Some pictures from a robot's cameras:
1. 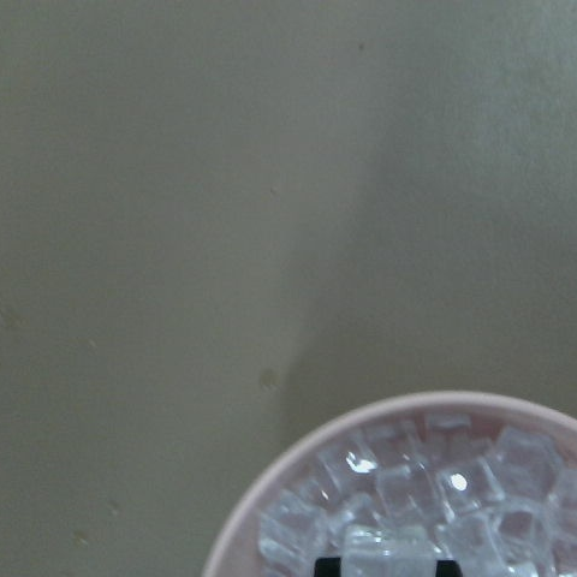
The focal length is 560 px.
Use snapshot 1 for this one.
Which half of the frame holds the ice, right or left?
right

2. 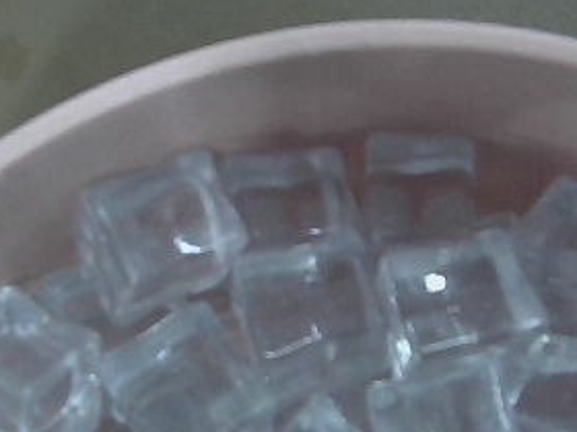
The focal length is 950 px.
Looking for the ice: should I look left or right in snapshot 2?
left

